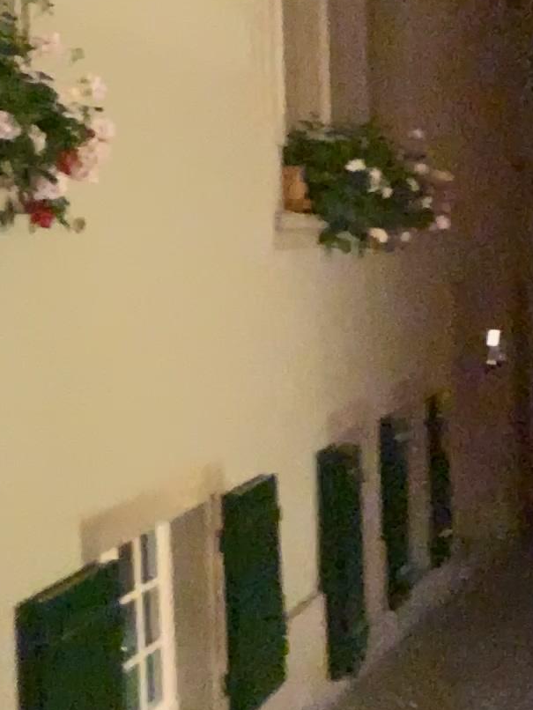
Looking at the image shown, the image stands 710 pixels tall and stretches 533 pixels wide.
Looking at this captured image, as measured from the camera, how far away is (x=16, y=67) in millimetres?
3179

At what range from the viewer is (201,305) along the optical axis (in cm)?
492

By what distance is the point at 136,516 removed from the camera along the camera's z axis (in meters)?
4.46

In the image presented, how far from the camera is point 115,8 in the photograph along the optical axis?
4.26 meters
